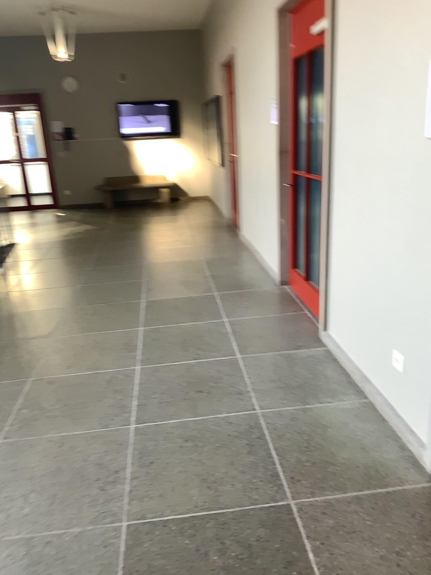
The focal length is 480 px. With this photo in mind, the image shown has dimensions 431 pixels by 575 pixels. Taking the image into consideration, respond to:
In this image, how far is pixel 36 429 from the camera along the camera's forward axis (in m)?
2.57

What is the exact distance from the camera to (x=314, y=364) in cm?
311

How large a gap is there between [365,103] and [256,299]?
218 centimetres

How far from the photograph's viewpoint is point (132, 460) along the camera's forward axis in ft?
7.51

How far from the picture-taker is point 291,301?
4219 mm

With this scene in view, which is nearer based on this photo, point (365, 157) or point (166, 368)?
point (365, 157)

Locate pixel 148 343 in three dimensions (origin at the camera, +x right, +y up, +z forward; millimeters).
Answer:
(-505, -428, 3533)

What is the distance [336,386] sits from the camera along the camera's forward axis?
2834 millimetres

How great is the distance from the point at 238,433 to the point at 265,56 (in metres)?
3.59

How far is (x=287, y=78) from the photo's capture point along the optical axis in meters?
4.06

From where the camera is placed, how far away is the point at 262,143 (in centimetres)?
487

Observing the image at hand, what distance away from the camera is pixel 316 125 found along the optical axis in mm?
3426

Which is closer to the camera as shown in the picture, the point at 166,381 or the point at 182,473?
the point at 182,473

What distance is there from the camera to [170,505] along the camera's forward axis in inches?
78.8

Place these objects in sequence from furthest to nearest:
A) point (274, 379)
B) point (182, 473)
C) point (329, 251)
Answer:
point (329, 251), point (274, 379), point (182, 473)

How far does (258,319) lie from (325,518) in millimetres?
2083

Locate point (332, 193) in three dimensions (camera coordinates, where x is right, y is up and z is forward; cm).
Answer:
(73, 58, 301)

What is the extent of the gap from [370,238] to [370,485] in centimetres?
122

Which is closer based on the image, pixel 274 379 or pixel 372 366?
pixel 372 366

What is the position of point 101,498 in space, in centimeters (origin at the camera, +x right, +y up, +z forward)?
(-50, -92, 206)

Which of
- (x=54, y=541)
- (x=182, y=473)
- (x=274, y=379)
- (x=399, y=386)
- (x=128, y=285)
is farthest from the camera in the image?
(x=128, y=285)

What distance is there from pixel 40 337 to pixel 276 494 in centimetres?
244

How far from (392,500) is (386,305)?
92 centimetres
